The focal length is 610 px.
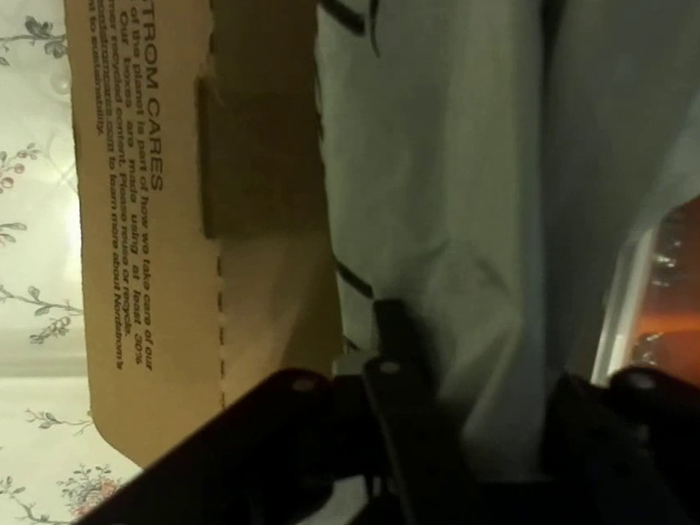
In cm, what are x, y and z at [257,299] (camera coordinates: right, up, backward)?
(-3.0, -1.2, -19.7)

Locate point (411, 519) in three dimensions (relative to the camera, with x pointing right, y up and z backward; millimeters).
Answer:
(8, -33, -77)

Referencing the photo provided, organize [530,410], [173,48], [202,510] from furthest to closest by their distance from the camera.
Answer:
[173,48], [530,410], [202,510]

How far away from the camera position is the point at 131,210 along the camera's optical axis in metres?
0.22

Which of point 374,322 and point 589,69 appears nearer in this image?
point 589,69

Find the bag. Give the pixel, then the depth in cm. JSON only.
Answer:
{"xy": [445, 175], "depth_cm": 13.4}

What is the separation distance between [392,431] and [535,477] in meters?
0.03

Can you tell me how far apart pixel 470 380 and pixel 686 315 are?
0.09 metres

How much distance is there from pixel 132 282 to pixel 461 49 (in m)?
0.16

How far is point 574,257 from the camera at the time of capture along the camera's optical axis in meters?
0.12

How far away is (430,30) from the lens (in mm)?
130

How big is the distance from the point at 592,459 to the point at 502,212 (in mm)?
47

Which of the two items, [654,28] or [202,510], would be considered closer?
[202,510]

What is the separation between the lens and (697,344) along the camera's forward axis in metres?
0.18

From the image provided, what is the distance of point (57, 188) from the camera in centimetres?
30.5

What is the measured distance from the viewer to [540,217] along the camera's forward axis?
117 millimetres

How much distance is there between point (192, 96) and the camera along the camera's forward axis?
0.19 m

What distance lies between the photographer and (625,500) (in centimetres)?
8.2
